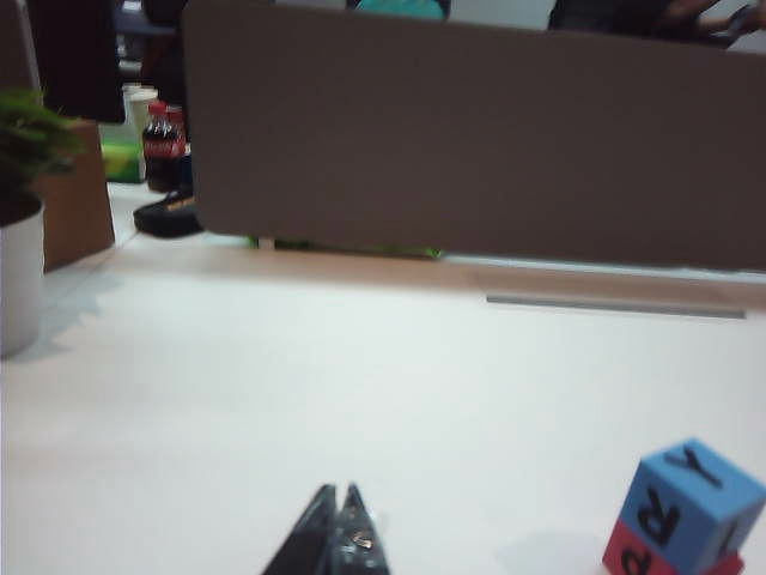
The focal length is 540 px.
Measured sideways from the fingers, the position of the blue block is 17.2 cm right.
The forward distance from the fingertips along the gripper's pointing direction to the blue block is 14.3 cm.
